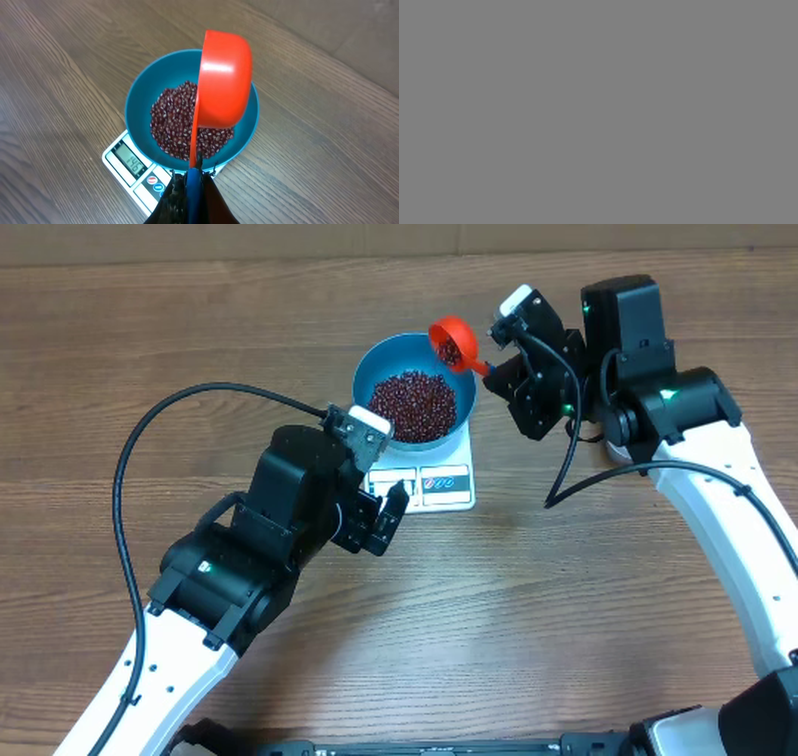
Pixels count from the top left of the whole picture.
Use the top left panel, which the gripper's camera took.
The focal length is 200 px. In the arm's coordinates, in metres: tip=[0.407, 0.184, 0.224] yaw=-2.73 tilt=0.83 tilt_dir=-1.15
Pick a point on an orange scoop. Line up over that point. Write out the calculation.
Orange scoop: pixel (221, 77)
Spot straight below the gripper: (200, 193)
Offset right in the image ≈ 0.013 m
Offset up in the image ≈ 0.055 m
Image right, in the arm's axes = (cos(yaw), sin(yaw)) = (cos(-2.73), sin(-2.73)) = (-0.916, -0.400)
Image up, in the arm's axes = (-sin(yaw), cos(yaw)) = (0.400, -0.916)
Move = offset right * image right + offset up * image up = 0.013 * (-0.916, -0.400) + 0.055 * (0.400, -0.916) = (0.010, -0.056) m
Goal = tip + move = (0.407, 0.184) + (0.010, -0.056) = (0.417, 0.128) m
Length of the move = sqrt(0.010^2 + (-0.056)^2) = 0.057 m
Lined up before the move (within 0.02 m)? 0.057 >= 0.02, so no
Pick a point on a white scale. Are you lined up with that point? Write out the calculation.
White scale: pixel (129, 164)
Spot straight below the gripper: (200, 193)
Offset right in the image ≈ -0.110 m
Offset up in the image ≈ 0.041 m
Image right, in the arm's axes = (cos(yaw), sin(yaw)) = (cos(-2.73), sin(-2.73)) = (-0.916, -0.400)
Image up, in the arm's axes = (-sin(yaw), cos(yaw)) = (0.400, -0.916)
Move = offset right * image right + offset up * image up = -0.110 * (-0.916, -0.400) + 0.041 * (0.400, -0.916) = (0.117, 0.006) m
Goal = tip + move = (0.407, 0.184) + (0.117, 0.006) = (0.524, 0.190) m
Length of the move = sqrt(0.117^2 + 0.006^2) = 0.117 m
Lined up (within 0.02 m)? 0.117 >= 0.02, so no
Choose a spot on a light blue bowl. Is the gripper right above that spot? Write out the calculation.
Light blue bowl: pixel (140, 106)
Spot straight below the gripper: (200, 193)
Offset right in the image ≈ -0.084 m
Offset up in the image ≈ 0.113 m
Image right, in the arm's axes = (cos(yaw), sin(yaw)) = (cos(-2.73), sin(-2.73)) = (-0.916, -0.400)
Image up, in the arm's axes = (-sin(yaw), cos(yaw)) = (0.400, -0.916)
Move = offset right * image right + offset up * image up = -0.084 * (-0.916, -0.400) + 0.113 * (0.400, -0.916) = (0.122, -0.070) m
Goal = tip + move = (0.407, 0.184) + (0.122, -0.070) = (0.529, 0.114) m
Length of the move = sqrt(0.122^2 + (-0.070)^2) = 0.141 m
Lined up (within 0.02 m)? 0.141 >= 0.02, so no
